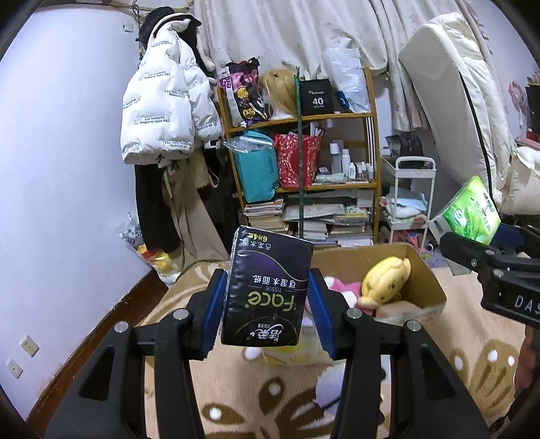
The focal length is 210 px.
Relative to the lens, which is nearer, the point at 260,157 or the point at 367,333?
the point at 367,333

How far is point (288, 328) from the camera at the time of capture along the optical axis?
105 millimetres

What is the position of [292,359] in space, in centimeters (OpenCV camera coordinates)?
(3.4, 18.7, 23.3)

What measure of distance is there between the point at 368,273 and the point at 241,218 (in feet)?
2.817

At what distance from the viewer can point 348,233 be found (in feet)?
3.379

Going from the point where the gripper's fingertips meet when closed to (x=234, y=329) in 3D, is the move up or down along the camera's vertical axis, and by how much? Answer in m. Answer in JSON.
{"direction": "down", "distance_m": 0.022}

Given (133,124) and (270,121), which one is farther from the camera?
(270,121)

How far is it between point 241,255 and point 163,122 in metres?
0.711

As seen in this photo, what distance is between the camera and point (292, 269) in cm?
10.9

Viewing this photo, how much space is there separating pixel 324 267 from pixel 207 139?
0.748 metres

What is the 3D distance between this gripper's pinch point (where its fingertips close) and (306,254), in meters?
0.032

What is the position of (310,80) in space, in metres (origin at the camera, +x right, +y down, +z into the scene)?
(0.189, -0.611, 0.747)

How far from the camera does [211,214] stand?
43.50 inches

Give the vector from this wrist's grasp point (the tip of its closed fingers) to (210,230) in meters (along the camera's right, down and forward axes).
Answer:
(-0.292, 0.016, 0.917)

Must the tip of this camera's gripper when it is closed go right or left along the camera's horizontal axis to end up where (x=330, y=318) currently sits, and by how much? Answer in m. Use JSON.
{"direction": "right", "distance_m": 0.026}

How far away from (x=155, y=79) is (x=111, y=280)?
3.286 feet

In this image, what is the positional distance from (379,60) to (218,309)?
3.920ft

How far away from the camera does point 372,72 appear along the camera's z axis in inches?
29.49

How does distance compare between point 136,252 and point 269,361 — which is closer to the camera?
point 269,361

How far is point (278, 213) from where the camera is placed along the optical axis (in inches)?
40.04

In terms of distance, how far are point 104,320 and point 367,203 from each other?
60.71 inches

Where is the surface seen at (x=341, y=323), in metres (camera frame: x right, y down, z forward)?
(0.030, 0.042, 0.073)

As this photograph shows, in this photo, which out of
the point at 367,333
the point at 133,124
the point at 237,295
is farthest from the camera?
the point at 133,124

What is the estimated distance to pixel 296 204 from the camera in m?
1.046

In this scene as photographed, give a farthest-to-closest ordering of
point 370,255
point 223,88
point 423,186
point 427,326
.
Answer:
1. point 423,186
2. point 223,88
3. point 370,255
4. point 427,326

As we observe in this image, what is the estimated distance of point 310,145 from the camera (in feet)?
2.834

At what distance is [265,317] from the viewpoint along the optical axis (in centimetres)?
10.1
